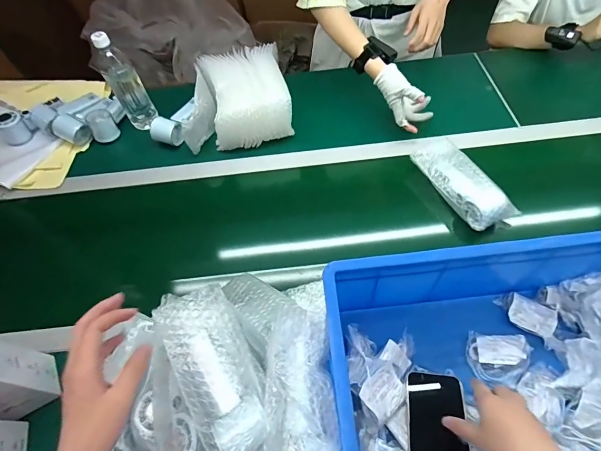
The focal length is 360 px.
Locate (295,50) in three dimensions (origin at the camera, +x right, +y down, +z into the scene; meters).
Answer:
(-0.020, -0.814, 1.660)

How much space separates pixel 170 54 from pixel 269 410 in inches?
66.14

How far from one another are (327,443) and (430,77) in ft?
3.009

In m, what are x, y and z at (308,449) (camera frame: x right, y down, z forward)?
(0.008, 0.210, 0.333)

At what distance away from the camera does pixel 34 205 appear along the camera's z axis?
898mm

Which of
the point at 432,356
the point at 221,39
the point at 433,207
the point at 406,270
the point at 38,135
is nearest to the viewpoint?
the point at 406,270

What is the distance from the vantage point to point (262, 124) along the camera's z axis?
750mm

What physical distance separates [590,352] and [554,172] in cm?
68.5

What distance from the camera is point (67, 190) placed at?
2.692 ft

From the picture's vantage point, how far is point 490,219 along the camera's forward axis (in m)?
0.618

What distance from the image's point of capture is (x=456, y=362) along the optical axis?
0.540 m

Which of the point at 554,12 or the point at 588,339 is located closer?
the point at 588,339

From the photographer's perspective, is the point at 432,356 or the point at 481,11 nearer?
the point at 432,356

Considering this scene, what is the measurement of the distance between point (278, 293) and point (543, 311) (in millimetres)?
410

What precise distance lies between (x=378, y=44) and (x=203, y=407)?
2.426 ft

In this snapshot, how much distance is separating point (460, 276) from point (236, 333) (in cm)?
32.2

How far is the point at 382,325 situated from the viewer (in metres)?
0.570

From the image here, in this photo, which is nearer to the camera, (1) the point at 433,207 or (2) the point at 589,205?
(1) the point at 433,207

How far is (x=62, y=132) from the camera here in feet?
2.770

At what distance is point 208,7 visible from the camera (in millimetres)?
1538

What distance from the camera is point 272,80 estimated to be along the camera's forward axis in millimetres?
745

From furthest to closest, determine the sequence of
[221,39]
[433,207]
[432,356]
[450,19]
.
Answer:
1. [221,39]
2. [450,19]
3. [433,207]
4. [432,356]

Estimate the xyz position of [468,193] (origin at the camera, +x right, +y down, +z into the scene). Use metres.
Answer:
(0.311, -0.059, 0.648)
